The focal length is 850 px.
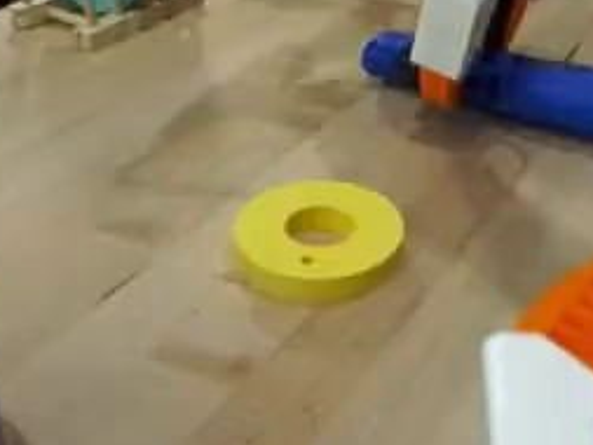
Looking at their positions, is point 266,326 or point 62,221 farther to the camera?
point 62,221

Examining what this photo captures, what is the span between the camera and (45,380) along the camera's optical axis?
395mm

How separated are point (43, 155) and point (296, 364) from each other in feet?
0.797

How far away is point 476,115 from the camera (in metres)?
0.575

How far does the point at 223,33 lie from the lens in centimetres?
69.7

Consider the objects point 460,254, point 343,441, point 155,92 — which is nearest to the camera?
point 343,441

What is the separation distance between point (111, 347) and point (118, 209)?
112mm

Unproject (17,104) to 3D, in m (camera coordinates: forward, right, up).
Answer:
(0.607, -0.180, 0.078)

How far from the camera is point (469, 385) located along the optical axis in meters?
0.375

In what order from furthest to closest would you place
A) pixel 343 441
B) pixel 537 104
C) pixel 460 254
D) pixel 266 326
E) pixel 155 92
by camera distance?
pixel 155 92 → pixel 537 104 → pixel 460 254 → pixel 266 326 → pixel 343 441

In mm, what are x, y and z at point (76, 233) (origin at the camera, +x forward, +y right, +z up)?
(484, -115, -6)

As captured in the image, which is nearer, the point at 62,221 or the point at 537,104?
the point at 62,221

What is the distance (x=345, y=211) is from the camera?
46.4cm

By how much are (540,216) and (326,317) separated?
146 millimetres

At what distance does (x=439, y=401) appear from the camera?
37.0 cm

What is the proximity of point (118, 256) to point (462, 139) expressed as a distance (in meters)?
0.229

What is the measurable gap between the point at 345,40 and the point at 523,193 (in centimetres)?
24.3

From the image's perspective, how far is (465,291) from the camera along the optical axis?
1.401 feet

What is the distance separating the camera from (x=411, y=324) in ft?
1.346

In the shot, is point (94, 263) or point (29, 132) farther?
point (29, 132)

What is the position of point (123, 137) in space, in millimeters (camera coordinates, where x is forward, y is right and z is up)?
(568, -107, 54)

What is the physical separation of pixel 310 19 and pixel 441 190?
271 millimetres

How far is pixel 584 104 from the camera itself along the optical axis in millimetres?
524
